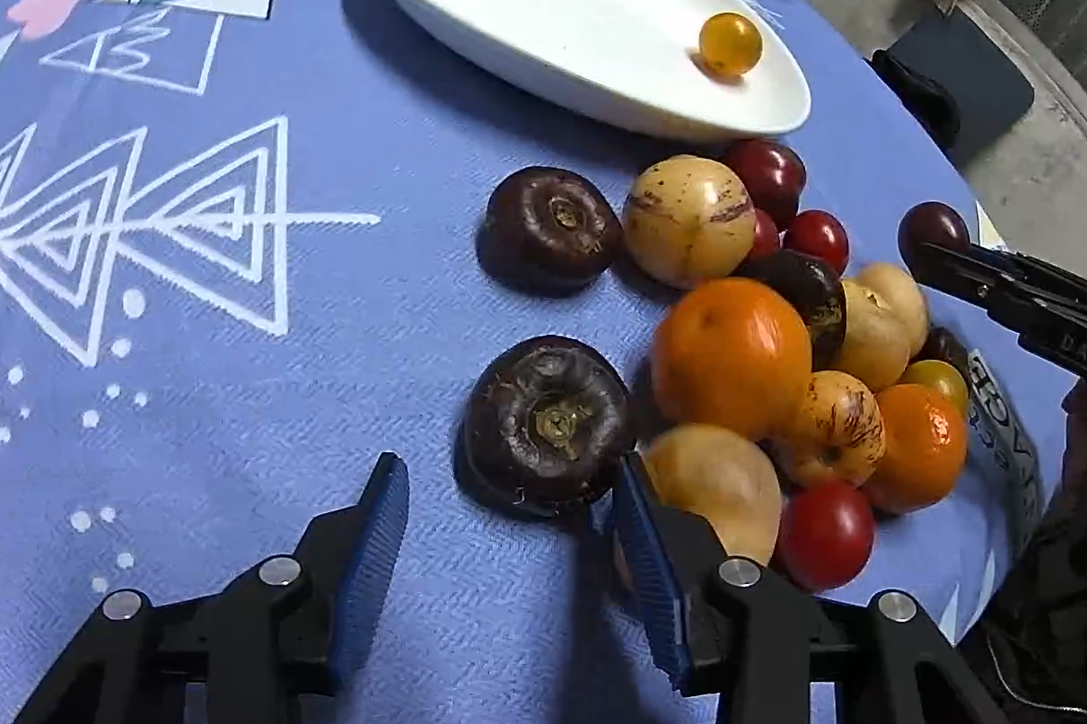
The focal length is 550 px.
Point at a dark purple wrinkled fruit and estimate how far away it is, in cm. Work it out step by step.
Location: (546, 419)
Edges: (502, 504), (592, 349)
Size in pixels = √((592 − 502)² + (504 − 349)²) = 179 px
Physical size ≈ 4.3 cm
Distance from the camera = focal length × physical size ÷ size in pixels = 550 × 4.3 ÷ 179 = 13.2 cm
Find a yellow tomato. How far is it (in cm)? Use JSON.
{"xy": [935, 374], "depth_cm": 17.1}
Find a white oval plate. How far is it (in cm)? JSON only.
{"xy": [586, 13], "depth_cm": 27.7}
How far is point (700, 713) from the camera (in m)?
0.112
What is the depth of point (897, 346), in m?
0.163
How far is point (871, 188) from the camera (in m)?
0.302
